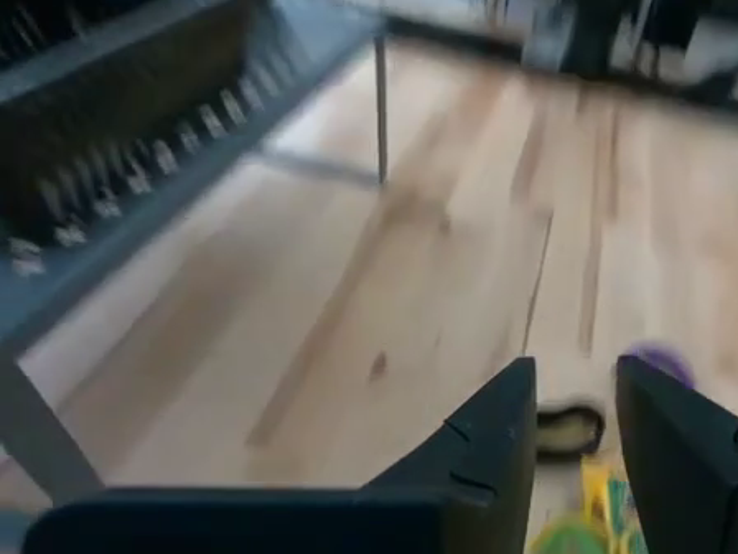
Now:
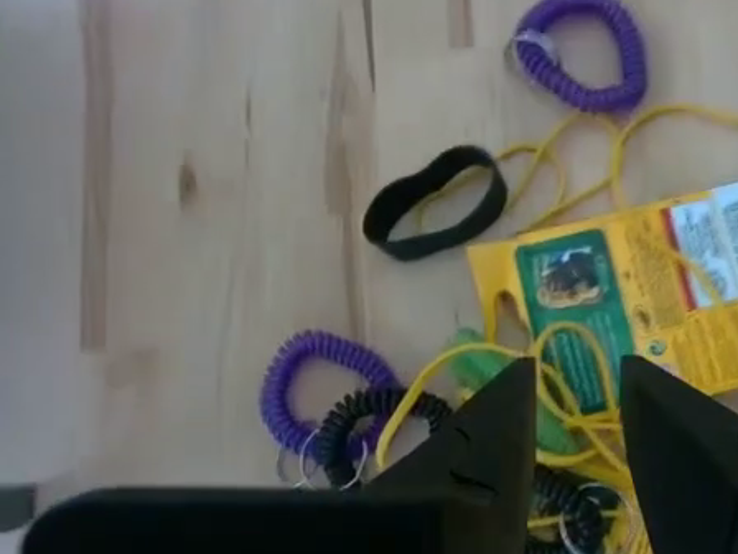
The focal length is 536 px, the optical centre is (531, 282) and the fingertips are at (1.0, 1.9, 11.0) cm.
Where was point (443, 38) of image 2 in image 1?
[574, 337]
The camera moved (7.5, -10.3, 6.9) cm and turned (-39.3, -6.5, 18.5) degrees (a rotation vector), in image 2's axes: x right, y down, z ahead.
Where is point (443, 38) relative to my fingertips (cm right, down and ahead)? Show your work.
Same point in image 1: (574, 337)
Lens distortion: small
Corrected for the turn = (574, 337) rotated by (39.3, 6.5, -18.5) degrees = (601, -102)
Shift in x = 601 - 443 = 158 px
Pixels from centre = 601 - 531 = 70 px
Depth = (focal length · move right - pixels from centre · move ahead) / shift = (536 · 7.5 - 70 · 6.9) / 158 = (4020 - 483) / 158 = 3537 / 158 = 22.4 cm
Right of the camera = (x - centre x) · depth / focal length = (443 - 531) · 22.4 / 536 = -3.7 cm
Down from the camera = (y - centre y) · depth / focal length = (38 - 282) · 22.4 / 536 = -10.2 cm
Offset = (right, down, depth) - fingertips = (-3.7, -10.2, 22.4) - (1.0, 1.9, 11.0) = (-4.7, -12.1, 11.4) cm
Between the fingers? no
